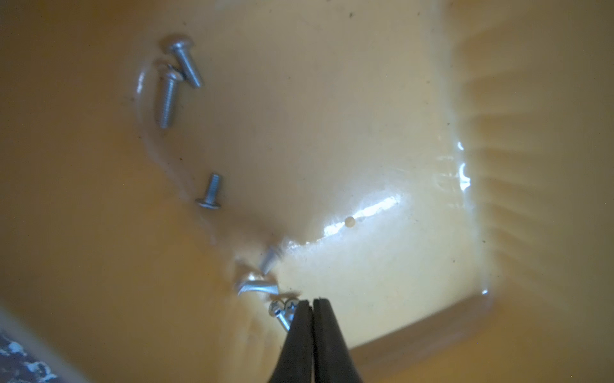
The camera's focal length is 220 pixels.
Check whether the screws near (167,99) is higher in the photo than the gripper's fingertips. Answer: yes
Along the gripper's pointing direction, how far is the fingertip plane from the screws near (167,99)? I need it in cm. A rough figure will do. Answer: 4 centimeters
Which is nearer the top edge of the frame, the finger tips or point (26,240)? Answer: point (26,240)
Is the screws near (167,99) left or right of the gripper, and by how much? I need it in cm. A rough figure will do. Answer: left: 6 centimeters
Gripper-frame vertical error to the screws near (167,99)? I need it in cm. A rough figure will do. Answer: up: 8 centimeters
